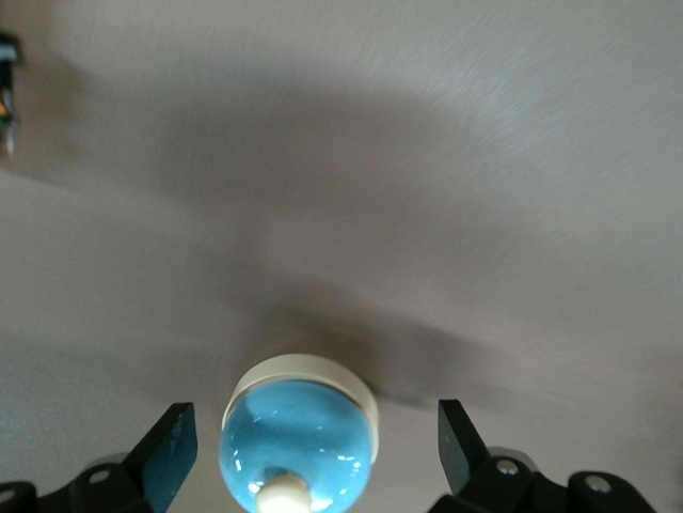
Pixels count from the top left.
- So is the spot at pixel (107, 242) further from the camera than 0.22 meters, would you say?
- no
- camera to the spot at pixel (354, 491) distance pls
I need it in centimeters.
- 14.7 centimeters
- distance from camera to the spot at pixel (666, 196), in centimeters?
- 13.5 centimeters
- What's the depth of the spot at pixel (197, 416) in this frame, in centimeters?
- 18.0 centimeters
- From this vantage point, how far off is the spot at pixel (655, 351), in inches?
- 6.0 inches
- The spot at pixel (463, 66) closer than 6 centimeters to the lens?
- no
